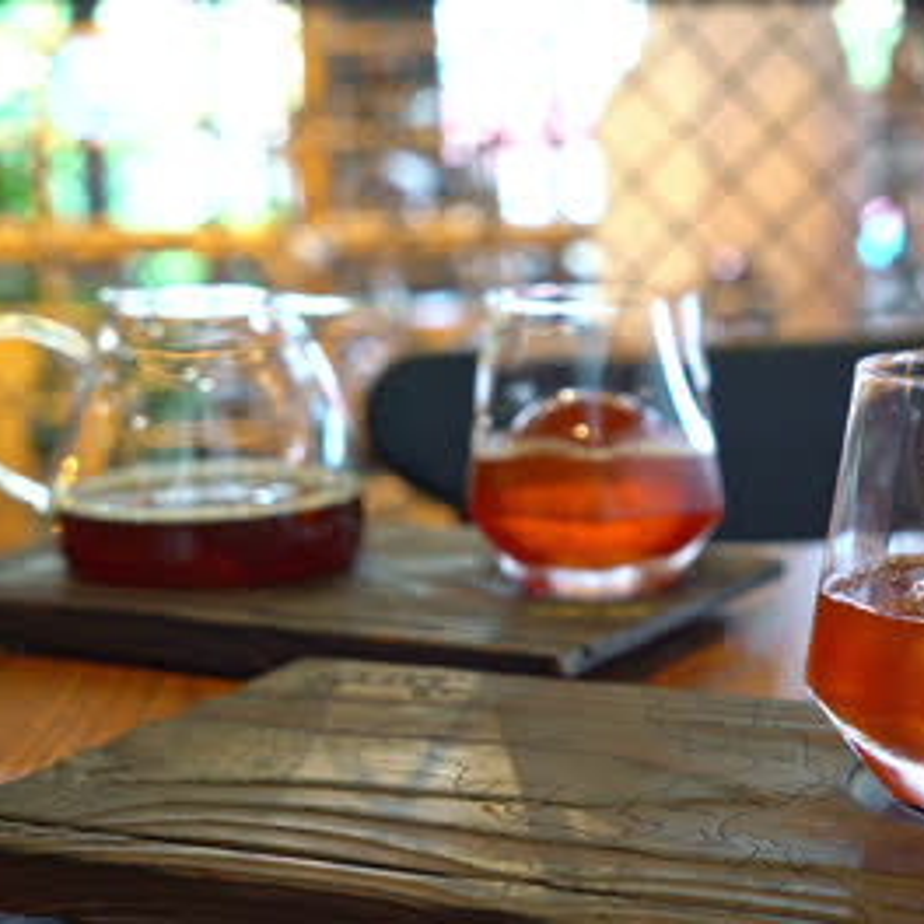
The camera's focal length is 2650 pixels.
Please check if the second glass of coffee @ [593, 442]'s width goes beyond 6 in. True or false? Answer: False.
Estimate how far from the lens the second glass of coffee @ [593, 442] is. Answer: 829 mm.
